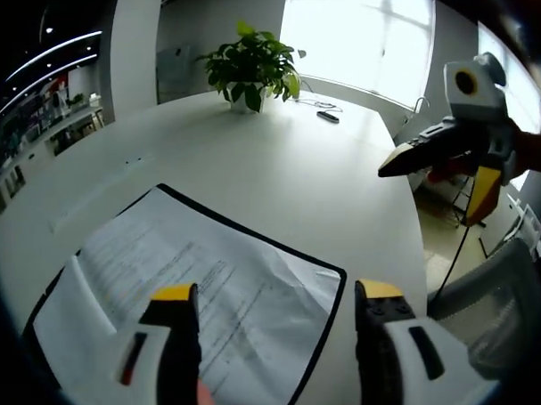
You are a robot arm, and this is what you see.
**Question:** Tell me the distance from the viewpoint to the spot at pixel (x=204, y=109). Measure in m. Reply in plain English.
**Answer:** The spot at pixel (x=204, y=109) has a depth from the camera of 0.684 m.

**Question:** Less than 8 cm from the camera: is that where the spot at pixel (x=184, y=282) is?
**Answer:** no

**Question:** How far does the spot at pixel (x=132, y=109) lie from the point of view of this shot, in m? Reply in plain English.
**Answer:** The estimated depth of the spot at pixel (x=132, y=109) from the camera is 1.822 m.

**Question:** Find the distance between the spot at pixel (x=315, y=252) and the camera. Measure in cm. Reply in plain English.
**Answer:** The spot at pixel (x=315, y=252) lies at roughly 21.8 cm from the camera.

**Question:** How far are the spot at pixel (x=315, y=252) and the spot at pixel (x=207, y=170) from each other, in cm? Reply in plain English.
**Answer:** The Euclidean distance from the spot at pixel (x=315, y=252) to the spot at pixel (x=207, y=170) measures 23.9 cm.

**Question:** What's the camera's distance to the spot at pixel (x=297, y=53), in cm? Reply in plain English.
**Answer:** The z-distance from the camera to the spot at pixel (x=297, y=53) is 53.9 cm.

